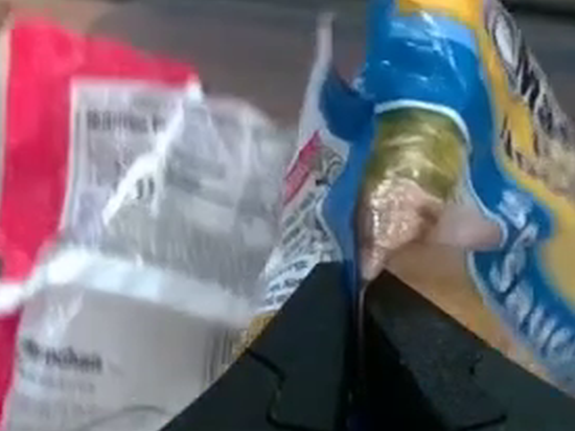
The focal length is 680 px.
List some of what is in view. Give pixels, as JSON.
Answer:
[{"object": "blue-yellow packet", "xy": [479, 170]}]

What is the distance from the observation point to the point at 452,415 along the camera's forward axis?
6.4cm

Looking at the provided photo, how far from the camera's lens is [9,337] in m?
0.16

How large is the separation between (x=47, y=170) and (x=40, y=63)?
0.03 m

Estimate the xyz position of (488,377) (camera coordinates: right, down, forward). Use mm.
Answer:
(21, 17, 70)

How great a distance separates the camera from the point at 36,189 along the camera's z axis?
17.1 centimetres

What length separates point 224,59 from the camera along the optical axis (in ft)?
0.69

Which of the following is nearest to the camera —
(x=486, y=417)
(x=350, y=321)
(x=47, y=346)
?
(x=486, y=417)

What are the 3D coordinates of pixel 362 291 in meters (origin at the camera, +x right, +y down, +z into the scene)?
(0.010, 0.010, 0.094)

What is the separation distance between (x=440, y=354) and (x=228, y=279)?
0.09 metres

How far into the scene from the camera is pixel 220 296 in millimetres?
163

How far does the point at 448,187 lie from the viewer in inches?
3.93

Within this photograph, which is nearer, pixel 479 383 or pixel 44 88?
pixel 479 383

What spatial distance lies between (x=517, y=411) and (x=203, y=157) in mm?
119

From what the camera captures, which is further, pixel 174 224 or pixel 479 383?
pixel 174 224

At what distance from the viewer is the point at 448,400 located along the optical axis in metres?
0.07

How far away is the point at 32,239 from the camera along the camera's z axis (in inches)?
6.62

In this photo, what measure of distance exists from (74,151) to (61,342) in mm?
49
